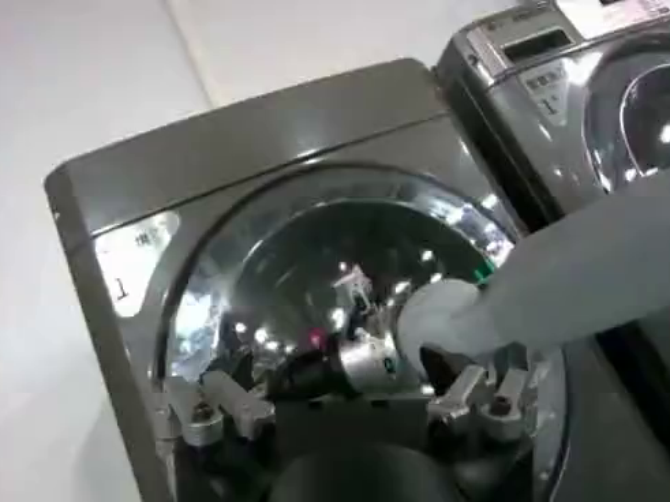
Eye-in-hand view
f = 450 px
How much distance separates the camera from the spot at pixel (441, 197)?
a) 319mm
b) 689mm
b) 689mm
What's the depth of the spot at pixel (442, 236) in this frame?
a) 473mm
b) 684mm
b) 684mm
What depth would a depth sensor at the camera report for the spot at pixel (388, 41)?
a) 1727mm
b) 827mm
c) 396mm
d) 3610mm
a) 1727mm
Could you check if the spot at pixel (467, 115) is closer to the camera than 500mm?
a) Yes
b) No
b) No
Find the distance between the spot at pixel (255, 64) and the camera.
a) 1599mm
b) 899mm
a) 1599mm
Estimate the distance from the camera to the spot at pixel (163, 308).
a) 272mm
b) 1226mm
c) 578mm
c) 578mm
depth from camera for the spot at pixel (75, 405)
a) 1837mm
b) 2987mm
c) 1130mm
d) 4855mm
c) 1130mm
